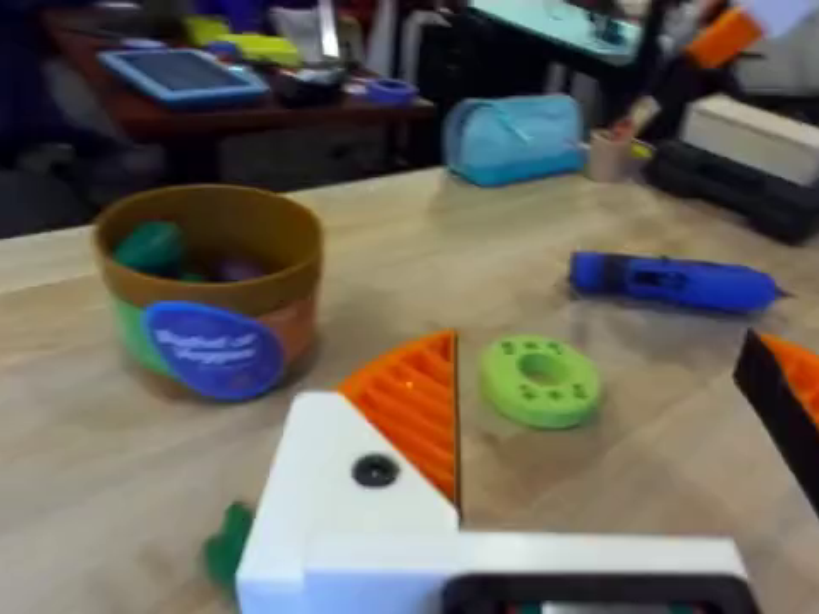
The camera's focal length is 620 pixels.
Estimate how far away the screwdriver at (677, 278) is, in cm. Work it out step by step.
Physical span ≈ 4.2 cm
Edges: (675, 305), (680, 260)
Span in pixels = √((680 − 675)² + (305 − 260)²) = 45 px
Distance from the camera = focal length × physical span ÷ span in pixels = 620 × 4.2 ÷ 45 = 57.9 cm
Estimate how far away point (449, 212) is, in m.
0.711
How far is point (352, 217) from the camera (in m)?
0.659
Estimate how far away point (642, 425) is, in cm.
45.1
